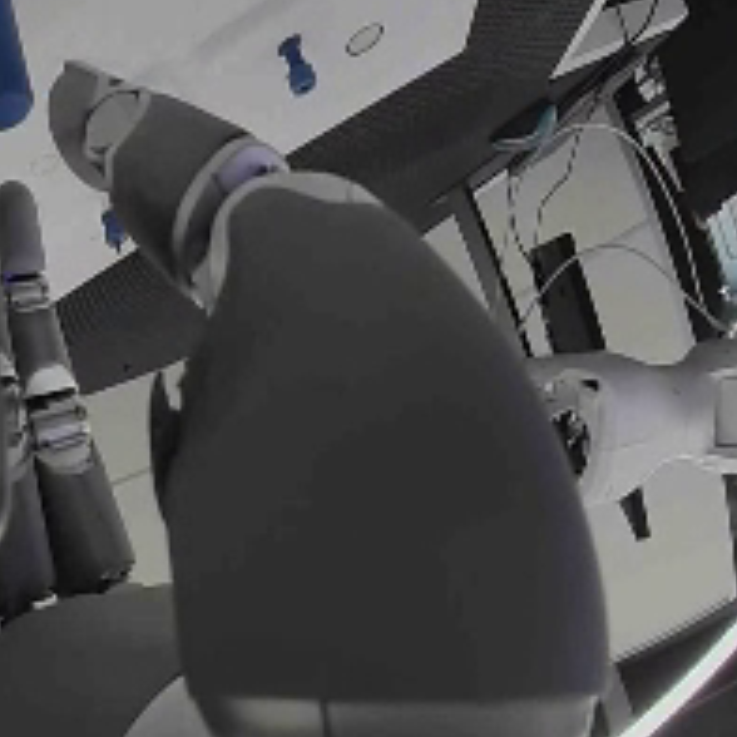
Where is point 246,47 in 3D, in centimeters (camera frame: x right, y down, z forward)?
(-4.6, -11.0, 19.7)

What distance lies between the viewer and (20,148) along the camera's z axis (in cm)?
17.0

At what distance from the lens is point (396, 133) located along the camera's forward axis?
44.7 cm

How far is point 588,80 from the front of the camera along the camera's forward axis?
663 mm

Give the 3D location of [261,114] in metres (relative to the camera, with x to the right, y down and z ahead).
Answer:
(-0.054, -0.112, 0.264)

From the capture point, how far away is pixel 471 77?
0.416 metres

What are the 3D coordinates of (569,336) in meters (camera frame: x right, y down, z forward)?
(0.275, -0.028, 0.701)

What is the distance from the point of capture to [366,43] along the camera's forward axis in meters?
0.255

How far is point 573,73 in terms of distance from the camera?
59.7 cm

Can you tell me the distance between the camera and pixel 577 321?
26.90 inches

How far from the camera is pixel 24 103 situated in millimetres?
93

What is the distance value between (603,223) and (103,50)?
4.732 ft

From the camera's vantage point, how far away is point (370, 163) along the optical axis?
1.607 feet
